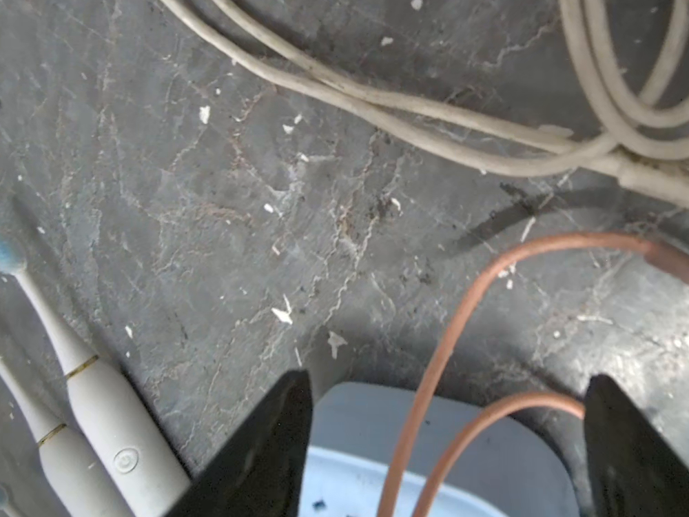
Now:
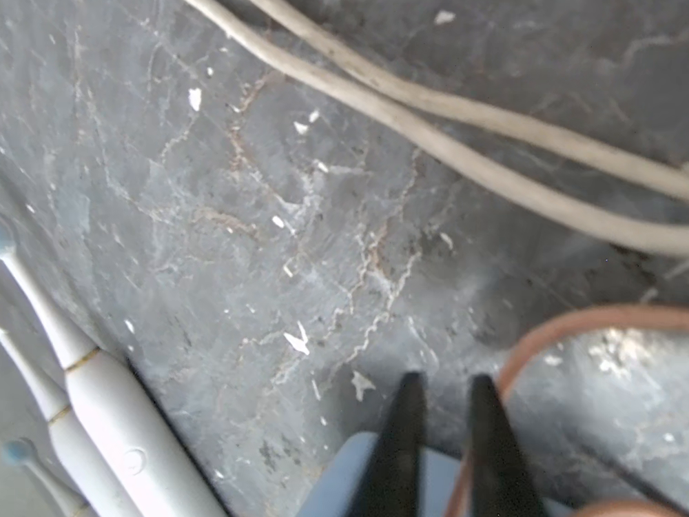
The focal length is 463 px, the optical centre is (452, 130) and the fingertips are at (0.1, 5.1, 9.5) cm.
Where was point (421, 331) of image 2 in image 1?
[381, 283]
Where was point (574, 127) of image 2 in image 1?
[473, 108]
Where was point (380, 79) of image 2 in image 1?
[345, 84]
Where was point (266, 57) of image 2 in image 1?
[263, 74]
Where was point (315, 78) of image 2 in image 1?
[300, 85]
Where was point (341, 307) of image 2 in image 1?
[319, 274]
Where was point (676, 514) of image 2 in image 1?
[568, 397]
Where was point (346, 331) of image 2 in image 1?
[323, 295]
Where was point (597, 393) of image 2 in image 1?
[507, 308]
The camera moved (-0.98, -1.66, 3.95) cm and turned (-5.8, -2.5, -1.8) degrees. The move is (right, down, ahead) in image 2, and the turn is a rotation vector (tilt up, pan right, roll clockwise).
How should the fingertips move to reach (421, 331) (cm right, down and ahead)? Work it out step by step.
In image 1: (381, 283)
Lens distortion: small
Without the rotation = (381, 283) rotated by (5.8, 2.5, 1.8) degrees = (399, 230)
Shift in y = 230 - 331 = -101 px
Pixels from centre = 230 - 130 = 100 px
Depth = (focal length * move down - pixels from centre * move ahead) / shift = (463 * (-1.66) - 100 * 3.95) / (-101) = (-768.58 - 395) / (-101) = -1163.58 / (-101) = 11.5 cm
Right of the camera ~ -0.8 cm
Down from the camera ~ 4.6 cm
Offset = (right, down, depth) - fingertips = (-0.8, 4.6, 11.5) - (0.1, 5.1, 9.5) = (-0.9, -0.5, 2.0) cm
Would closing now pinch that exact spot? no
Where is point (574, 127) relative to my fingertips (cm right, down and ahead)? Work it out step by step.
In image 1: (473, 108)
Lens distortion: small
Without the rotation = (473, 108) rotated by (5.8, 2.5, 1.8) degrees = (495, 62)
Shift in x = 495 - 574 = -79 px
Pixels from centre = 495 - 452 = 43 px
Depth = (focal length * move right - pixels from centre * move ahead) / shift = (463 * (-0.98) - 43 * 3.95) / (-79) = (-453.74 - 169.85) / (-79) = -623.59 / (-79) = 7.9 cm
Right of the camera = (x - centre x) * depth / focal length = (574 - 452) * 7.9 / 463 = 2.1 cm
Down from the camera = (y - centre y) * depth / focal length = (127 - 130) * 7.9 / 463 = -0.1 cm
Offset = (right, down, depth) - fingertips = (2.1, -0.1, 7.9) - (0.1, 5.1, 9.5) = (2.0, -5.2, -1.6) cm
Would closing now pinch that exact spot? no
